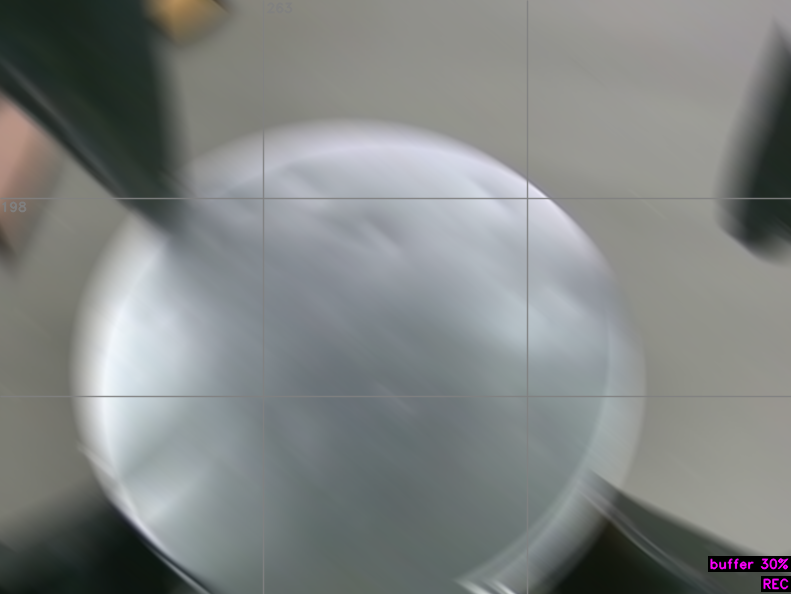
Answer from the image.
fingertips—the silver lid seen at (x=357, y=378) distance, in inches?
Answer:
2.5 inches.
